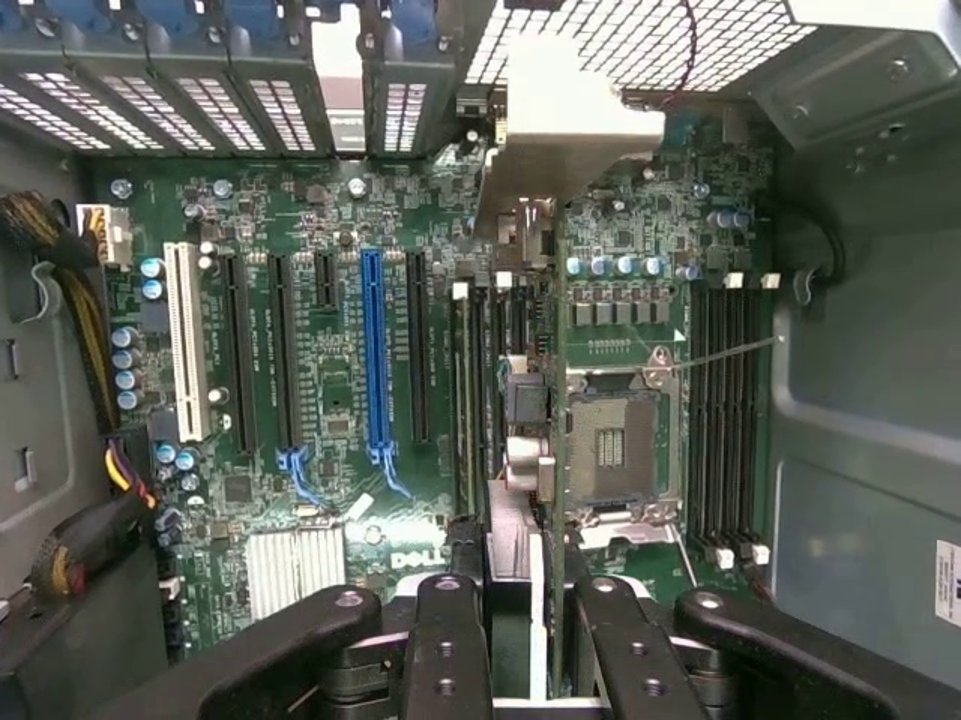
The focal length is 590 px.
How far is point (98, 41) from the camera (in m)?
0.151
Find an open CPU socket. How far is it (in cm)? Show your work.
Location: (613, 444)
Endpoints: (623, 372), (623, 537)
Span in the image = 537 - 372 = 165 px
Real span ≈ 8.4 cm
Depth = focal length × real span / span in the image = 590 × 8.4 / 165 = 30.0 cm
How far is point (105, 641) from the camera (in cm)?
20.7
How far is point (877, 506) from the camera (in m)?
0.254
